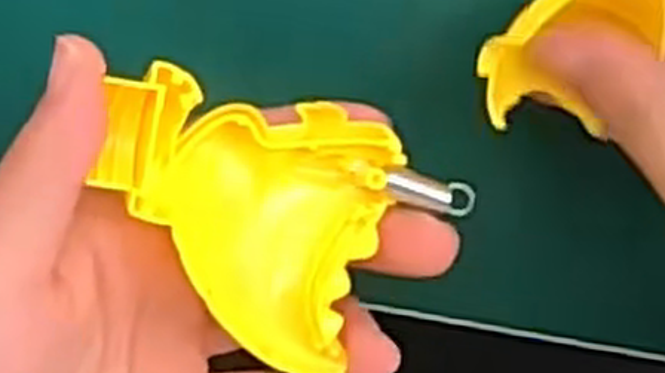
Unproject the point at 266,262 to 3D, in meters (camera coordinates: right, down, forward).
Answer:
(-0.015, 0.017, 0.258)

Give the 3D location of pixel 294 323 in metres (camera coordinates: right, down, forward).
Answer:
(-0.009, 0.031, 0.256)

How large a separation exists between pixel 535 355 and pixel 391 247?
0.180 meters

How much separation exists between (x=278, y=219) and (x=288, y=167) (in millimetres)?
12

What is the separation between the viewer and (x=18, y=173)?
0.748ft

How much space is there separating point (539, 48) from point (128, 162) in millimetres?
92

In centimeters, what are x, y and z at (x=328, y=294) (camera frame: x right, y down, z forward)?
(-0.1, 2.4, 25.1)

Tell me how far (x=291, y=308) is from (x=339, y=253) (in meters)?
0.017

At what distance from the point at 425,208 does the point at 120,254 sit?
0.068 meters

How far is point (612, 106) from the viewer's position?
251mm

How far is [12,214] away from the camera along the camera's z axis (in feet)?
0.747

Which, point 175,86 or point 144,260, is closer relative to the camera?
point 175,86

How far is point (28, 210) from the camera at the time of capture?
8.99 inches

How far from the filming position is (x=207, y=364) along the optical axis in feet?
0.902

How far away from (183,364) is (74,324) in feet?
0.122

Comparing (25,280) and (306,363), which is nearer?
(25,280)

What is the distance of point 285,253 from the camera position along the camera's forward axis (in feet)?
0.851

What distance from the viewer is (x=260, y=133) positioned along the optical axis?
0.850ft

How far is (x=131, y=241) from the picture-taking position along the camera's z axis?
0.255 m

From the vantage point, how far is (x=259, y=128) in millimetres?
259
